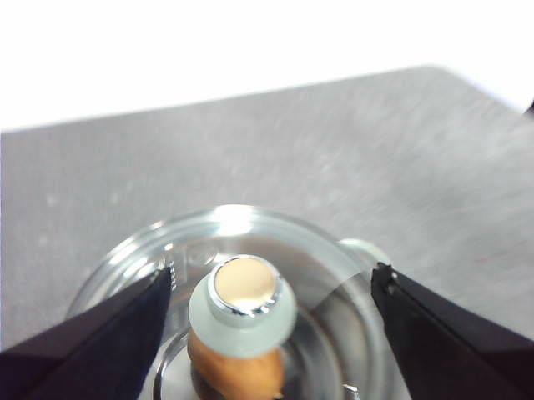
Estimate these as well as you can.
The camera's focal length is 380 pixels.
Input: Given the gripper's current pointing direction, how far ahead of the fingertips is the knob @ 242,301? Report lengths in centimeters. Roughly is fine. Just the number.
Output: 8
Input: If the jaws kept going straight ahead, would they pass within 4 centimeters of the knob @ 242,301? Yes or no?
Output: no
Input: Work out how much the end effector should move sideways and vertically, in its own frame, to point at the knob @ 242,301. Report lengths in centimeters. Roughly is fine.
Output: 2 left; 6 down
